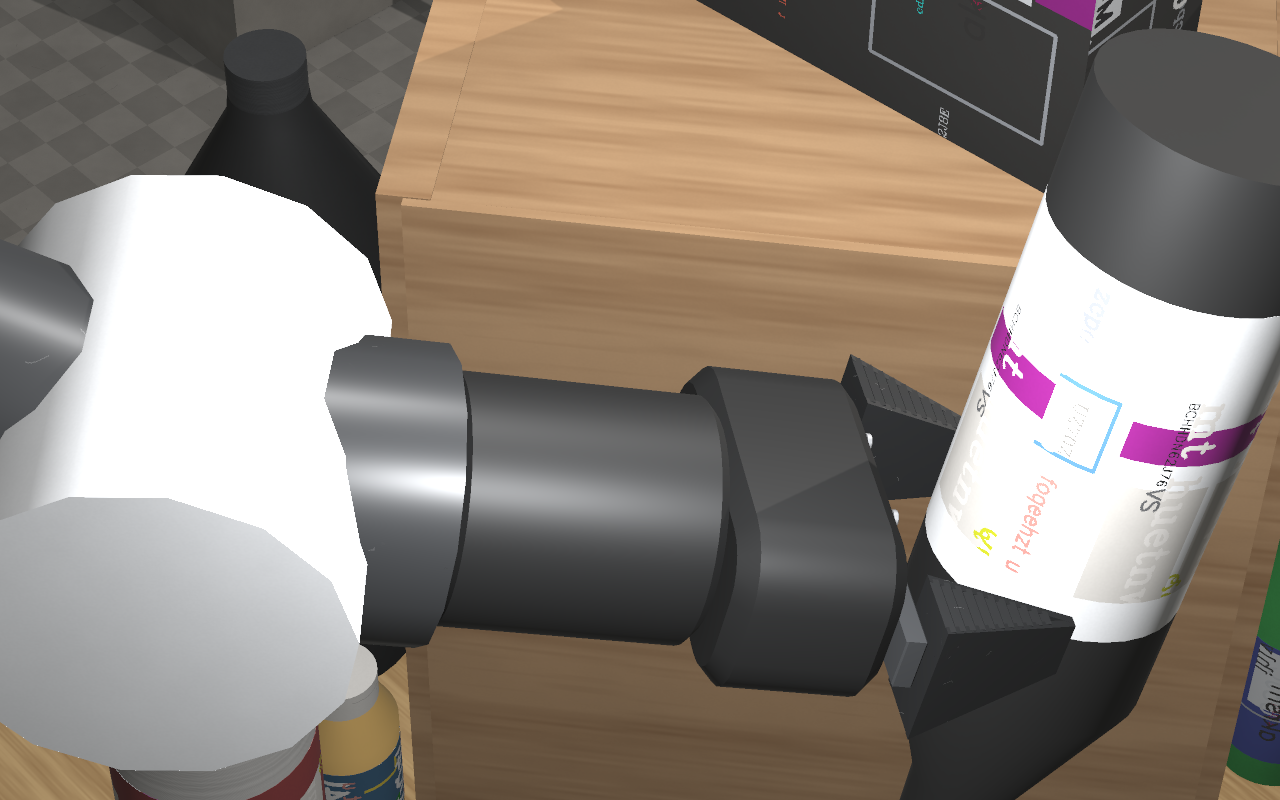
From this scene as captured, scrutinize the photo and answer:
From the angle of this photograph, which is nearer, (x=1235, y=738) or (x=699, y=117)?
(x=699, y=117)

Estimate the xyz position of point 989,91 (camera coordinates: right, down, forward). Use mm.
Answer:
(111, -98, 983)

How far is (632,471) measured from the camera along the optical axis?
80.9cm

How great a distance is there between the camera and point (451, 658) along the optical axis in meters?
1.14

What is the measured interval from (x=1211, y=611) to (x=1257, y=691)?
0.19 meters

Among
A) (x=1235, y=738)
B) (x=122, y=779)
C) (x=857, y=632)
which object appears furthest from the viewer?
(x=1235, y=738)

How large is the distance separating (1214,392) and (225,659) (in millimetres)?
263

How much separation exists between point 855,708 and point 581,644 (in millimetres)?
103

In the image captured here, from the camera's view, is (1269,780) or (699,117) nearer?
(699,117)

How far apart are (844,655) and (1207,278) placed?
0.14 meters

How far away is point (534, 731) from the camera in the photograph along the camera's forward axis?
45.97 inches

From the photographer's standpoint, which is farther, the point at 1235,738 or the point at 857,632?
the point at 1235,738

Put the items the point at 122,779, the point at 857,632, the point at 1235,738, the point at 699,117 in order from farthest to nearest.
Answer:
1. the point at 1235,738
2. the point at 122,779
3. the point at 699,117
4. the point at 857,632

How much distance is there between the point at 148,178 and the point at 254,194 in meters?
0.03

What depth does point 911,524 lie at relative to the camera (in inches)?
41.66

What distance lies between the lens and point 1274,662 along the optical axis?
122.6 centimetres

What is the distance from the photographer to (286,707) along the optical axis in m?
0.79

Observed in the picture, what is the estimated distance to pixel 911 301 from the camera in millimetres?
984

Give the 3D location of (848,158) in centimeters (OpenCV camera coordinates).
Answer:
(6.8, -7.9, 100.4)

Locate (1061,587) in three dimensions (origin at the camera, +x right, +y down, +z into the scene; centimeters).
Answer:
(11.4, 5.1, 83.5)

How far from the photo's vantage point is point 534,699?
1154mm

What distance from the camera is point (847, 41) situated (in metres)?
1.02
